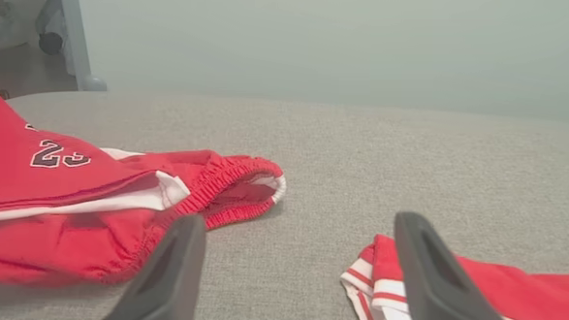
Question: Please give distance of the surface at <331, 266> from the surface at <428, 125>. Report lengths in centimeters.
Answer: 24.6

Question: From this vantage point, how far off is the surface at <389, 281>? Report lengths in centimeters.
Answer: 26.1

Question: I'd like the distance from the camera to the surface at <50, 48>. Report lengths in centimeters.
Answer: 169.6

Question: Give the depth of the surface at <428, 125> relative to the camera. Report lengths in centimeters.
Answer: 48.9

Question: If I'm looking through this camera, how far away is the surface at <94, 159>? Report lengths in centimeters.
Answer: 33.3

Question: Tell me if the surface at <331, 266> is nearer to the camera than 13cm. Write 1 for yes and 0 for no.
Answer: 0

